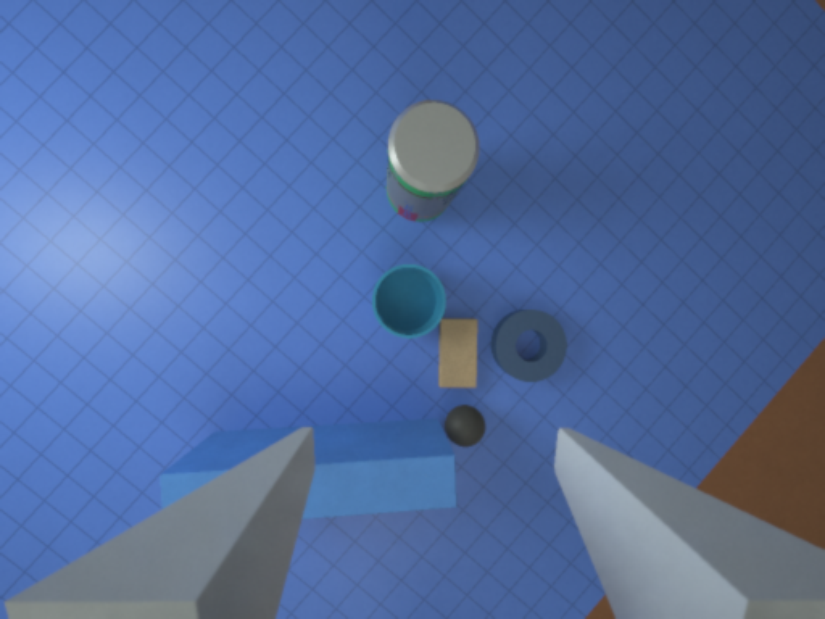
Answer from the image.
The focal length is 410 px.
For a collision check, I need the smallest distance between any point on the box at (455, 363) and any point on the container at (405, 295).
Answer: 5 mm
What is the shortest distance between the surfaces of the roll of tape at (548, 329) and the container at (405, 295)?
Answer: 61 mm
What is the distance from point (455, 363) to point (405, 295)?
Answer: 83 mm
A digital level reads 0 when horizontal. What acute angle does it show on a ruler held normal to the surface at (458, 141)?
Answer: 90°
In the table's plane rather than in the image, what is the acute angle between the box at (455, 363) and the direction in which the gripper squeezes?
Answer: 90°
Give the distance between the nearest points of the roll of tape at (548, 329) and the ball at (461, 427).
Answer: 46 mm
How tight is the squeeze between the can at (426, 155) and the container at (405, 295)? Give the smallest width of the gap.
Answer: 46 mm
